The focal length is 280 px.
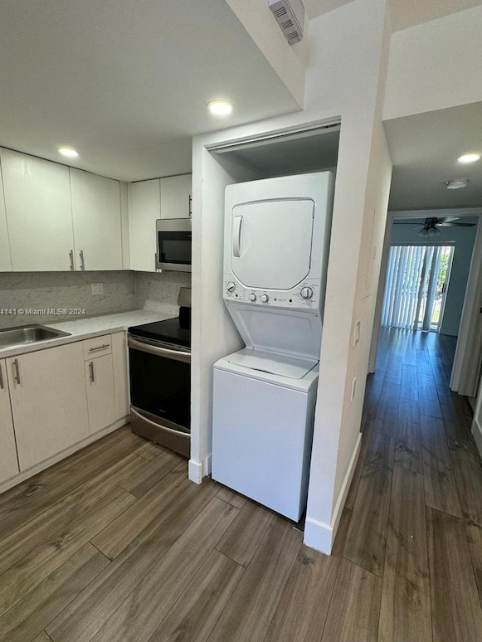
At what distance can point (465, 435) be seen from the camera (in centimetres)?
261

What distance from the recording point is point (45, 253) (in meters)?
2.21

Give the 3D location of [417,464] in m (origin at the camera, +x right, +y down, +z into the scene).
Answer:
(1.39, 1.12, 2.25)

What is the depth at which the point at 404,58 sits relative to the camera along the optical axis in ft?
3.97

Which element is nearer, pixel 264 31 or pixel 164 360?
pixel 264 31

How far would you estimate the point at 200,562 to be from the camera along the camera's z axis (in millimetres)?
1487

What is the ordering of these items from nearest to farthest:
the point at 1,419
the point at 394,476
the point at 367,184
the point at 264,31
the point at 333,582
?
the point at 264,31 → the point at 367,184 → the point at 333,582 → the point at 1,419 → the point at 394,476

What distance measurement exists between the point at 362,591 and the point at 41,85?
266cm

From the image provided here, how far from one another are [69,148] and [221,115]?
1196mm

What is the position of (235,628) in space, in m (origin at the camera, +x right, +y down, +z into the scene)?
(-0.02, 1.29, 1.23)

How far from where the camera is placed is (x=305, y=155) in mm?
1781

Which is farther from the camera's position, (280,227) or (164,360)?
(164,360)

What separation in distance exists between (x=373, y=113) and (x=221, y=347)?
4.96 feet

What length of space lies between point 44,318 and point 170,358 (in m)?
1.27

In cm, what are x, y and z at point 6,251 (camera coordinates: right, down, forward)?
(-167, -50, 201)

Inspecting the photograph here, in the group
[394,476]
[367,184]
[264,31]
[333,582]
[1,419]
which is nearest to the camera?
[264,31]

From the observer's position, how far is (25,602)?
130 centimetres

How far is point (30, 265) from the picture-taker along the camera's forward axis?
6.99 ft

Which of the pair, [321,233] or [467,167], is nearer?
[321,233]

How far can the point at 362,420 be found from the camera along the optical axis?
2792 millimetres

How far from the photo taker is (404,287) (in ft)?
22.2

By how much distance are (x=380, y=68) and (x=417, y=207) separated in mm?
2817

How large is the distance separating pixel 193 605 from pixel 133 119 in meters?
2.33
